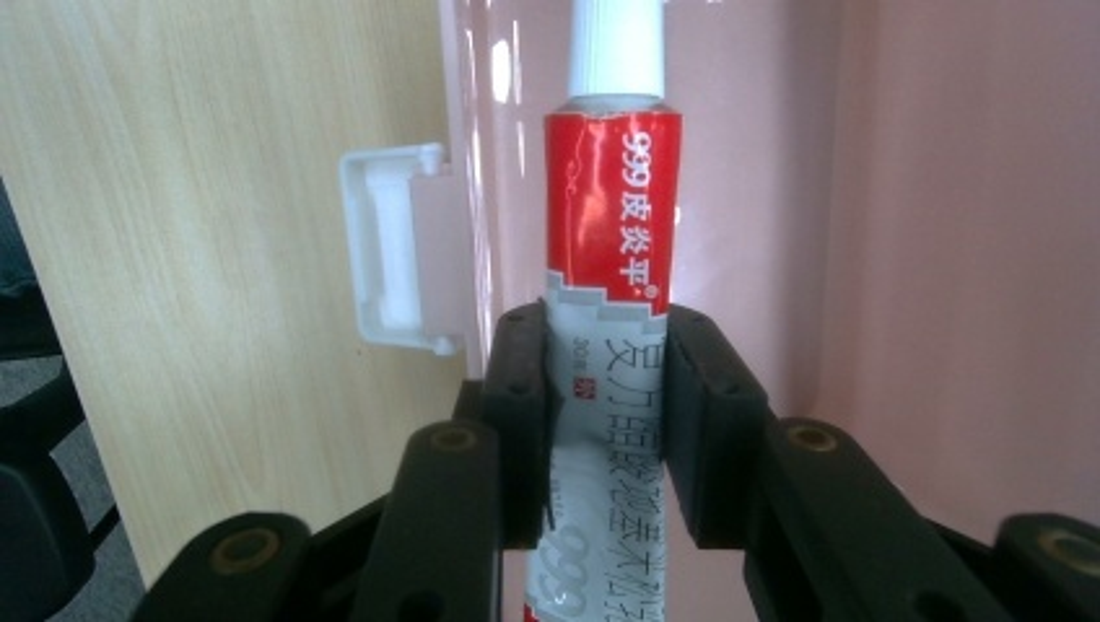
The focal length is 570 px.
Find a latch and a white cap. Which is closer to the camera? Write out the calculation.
Latch: at (395, 244), depth ≈ 13.4 cm
White cap: at (618, 45), depth ≈ 6.4 cm
Compare the depths: 6.4 < 13.4
Closer: white cap
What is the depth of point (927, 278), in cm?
19.2
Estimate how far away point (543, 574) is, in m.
0.094
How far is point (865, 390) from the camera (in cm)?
23.1
